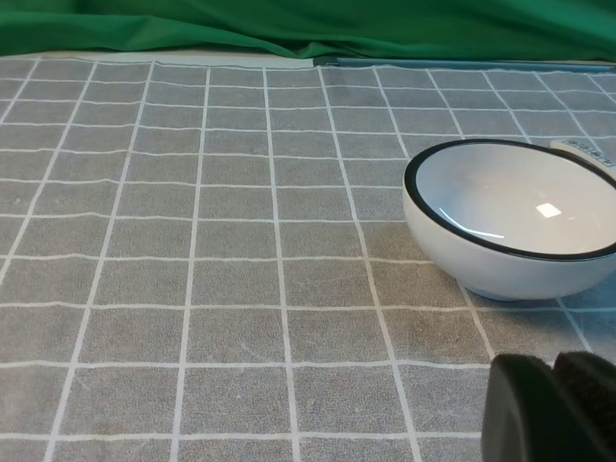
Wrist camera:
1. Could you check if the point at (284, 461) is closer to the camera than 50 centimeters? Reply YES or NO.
YES
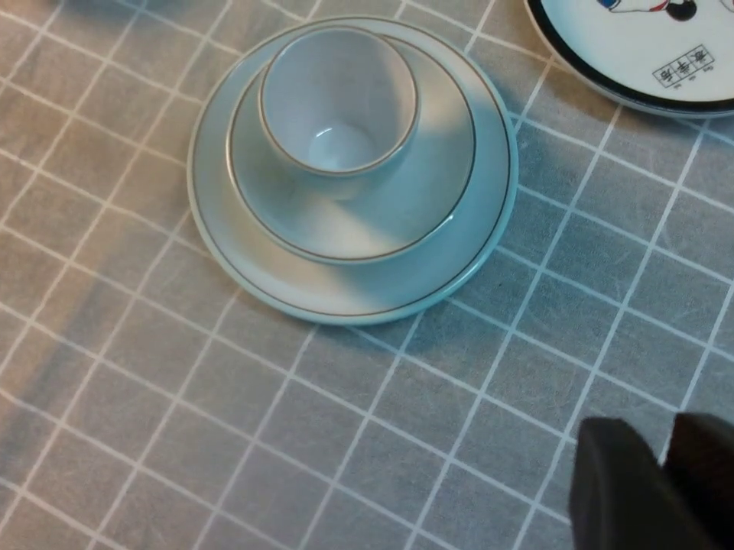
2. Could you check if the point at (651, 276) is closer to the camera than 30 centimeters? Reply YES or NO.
NO
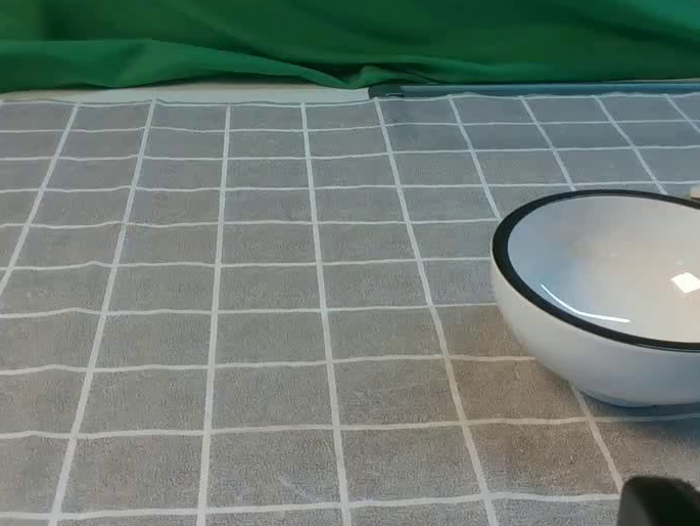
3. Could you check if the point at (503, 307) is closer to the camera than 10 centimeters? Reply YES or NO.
NO
